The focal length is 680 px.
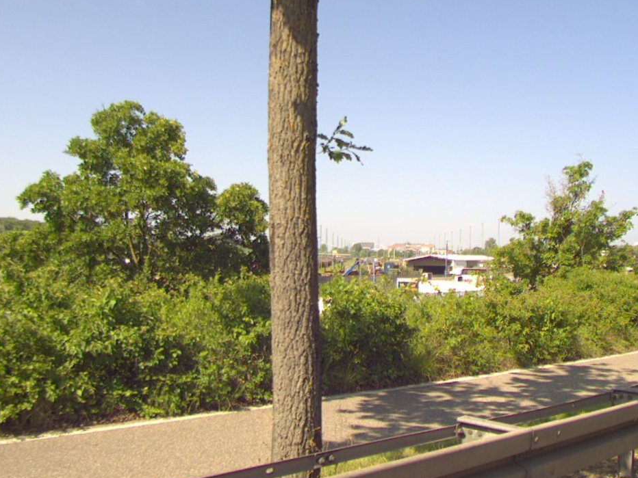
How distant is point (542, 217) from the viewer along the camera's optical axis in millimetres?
20963

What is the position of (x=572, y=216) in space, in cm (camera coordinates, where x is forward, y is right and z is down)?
(2182, 789, -66)

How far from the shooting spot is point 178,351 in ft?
21.6

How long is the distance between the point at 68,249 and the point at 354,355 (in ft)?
19.9

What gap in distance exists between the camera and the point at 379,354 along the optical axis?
8.66 metres

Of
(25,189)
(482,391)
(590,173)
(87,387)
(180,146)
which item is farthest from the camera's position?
(590,173)

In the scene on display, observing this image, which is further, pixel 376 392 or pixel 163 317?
pixel 376 392

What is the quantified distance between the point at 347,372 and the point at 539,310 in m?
5.37

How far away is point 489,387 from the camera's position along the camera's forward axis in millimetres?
8812

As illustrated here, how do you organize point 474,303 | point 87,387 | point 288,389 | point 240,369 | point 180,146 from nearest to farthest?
point 87,387 → point 240,369 → point 288,389 → point 474,303 → point 180,146

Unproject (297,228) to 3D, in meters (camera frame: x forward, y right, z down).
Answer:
(3.47, -0.11, -0.05)

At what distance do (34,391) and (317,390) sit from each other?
3.30 meters

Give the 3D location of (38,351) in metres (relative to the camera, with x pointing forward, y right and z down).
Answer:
(5.98, -2.54, 0.98)

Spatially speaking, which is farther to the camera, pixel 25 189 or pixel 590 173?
pixel 590 173

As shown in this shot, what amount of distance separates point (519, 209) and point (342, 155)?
18868 millimetres

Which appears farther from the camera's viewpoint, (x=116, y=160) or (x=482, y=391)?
(x=116, y=160)

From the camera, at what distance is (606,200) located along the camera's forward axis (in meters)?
19.3

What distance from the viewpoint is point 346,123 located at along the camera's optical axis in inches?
137

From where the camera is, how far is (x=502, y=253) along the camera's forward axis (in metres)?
20.6

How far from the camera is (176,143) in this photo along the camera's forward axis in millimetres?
14795

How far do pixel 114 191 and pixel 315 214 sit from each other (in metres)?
10.2

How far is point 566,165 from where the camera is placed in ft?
70.8

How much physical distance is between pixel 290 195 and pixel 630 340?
13161 mm
